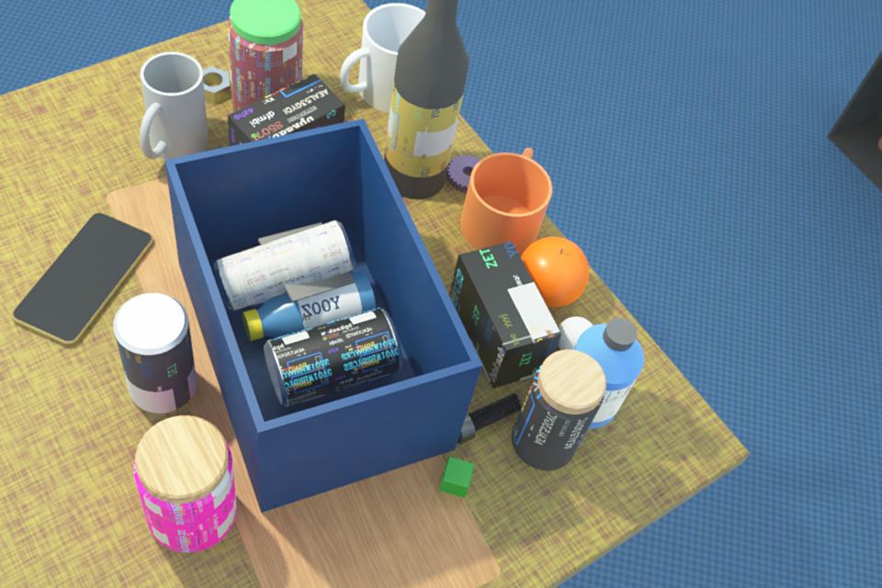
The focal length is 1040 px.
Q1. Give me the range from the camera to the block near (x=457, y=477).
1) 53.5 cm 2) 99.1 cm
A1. 2)

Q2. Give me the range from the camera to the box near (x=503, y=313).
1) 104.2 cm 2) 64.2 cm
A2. 1)

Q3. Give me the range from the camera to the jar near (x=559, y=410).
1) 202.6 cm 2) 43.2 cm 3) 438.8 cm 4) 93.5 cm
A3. 4)

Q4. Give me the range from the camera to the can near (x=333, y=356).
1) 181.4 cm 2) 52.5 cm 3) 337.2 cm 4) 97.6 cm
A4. 4)

